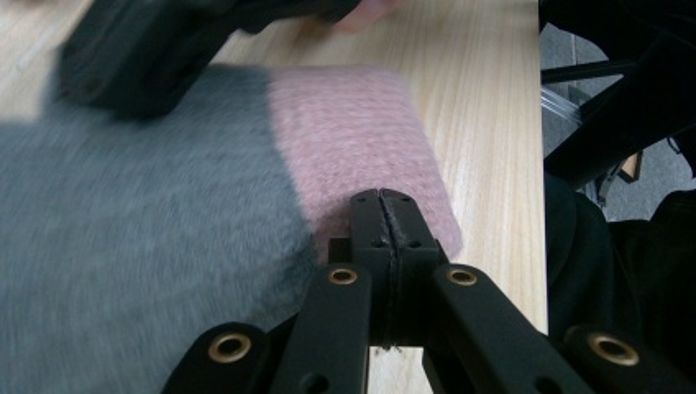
Prompt: For this photo, is the surface at (x=376, y=283) or the surface at (x=224, y=265) closer to the camera?
Response: the surface at (x=376, y=283)

Prompt: I'd like to know which is nearer the camera: the surface at (x=104, y=17) or the pink cuff seen at (x=361, y=133).
Response: the surface at (x=104, y=17)

Prompt: How far does the surface at (x=608, y=161) lie from the point of view of this shot?
Response: 0.390 m

Prompt: What's the distance from my viewpoint to the surface at (x=265, y=158)?
Response: 0.122 m

Prompt: Compute the depth of the surface at (x=13, y=191) in camera coordinates.
Response: 0.094 m

Prompt: What's the depth to the surface at (x=626, y=250)?
Response: 0.296 m

Prompt: Taking depth into account, what's the distance between the surface at (x=265, y=158) and the pink cuff seen at (x=361, y=133)?
Response: 0.035 m

